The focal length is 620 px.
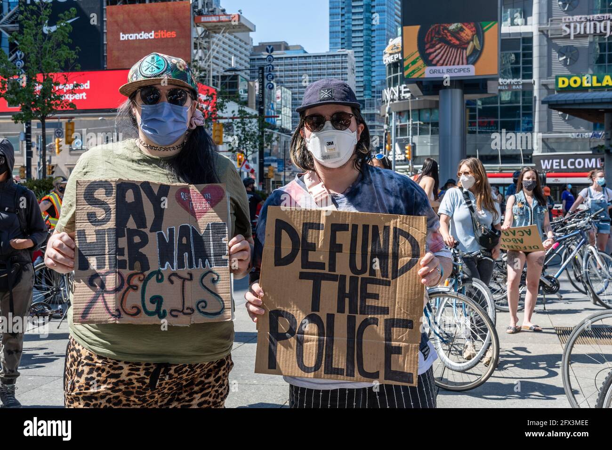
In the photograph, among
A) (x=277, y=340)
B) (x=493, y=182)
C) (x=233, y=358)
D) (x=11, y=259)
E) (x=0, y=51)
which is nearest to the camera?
(x=277, y=340)

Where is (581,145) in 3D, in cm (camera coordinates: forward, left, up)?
(5250, -2341, 678)

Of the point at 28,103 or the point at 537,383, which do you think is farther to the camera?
the point at 28,103

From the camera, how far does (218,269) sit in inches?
102

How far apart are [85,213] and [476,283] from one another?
4.75 meters

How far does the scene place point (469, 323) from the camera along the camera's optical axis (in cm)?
553

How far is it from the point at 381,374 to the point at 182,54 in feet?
194

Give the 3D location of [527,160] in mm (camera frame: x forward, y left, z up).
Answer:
(56625, -20332, 5929)

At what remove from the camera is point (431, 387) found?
8.82ft

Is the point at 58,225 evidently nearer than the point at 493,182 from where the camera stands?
Yes

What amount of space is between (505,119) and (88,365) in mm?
58071

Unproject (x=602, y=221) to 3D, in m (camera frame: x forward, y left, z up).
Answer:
(11.93, -5.72, 0.06)

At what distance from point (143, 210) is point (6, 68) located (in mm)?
23084

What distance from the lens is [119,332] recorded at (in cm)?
256

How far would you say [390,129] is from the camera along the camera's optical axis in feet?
228

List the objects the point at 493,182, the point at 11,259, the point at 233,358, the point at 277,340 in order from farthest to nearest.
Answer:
the point at 493,182 > the point at 233,358 > the point at 11,259 > the point at 277,340

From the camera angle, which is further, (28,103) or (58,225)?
(28,103)

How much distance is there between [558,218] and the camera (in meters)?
10.7

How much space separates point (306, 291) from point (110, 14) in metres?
64.3

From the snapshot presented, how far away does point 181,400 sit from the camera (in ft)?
8.64

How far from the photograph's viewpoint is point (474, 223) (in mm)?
6676

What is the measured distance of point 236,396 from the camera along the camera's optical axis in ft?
17.5

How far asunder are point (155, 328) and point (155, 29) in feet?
199
